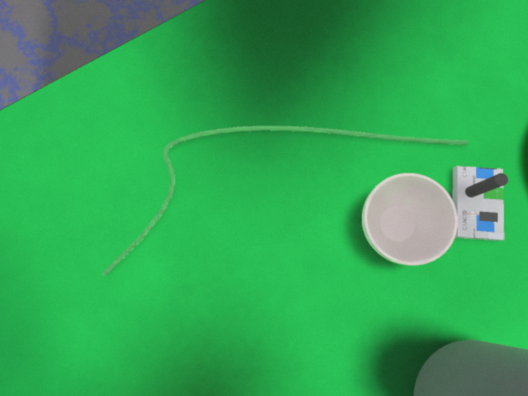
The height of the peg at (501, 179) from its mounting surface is 62 millimetres.
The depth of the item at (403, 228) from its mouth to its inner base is 41 millimetres.
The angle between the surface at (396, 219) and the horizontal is 0 deg.
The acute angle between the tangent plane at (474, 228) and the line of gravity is 90 deg.
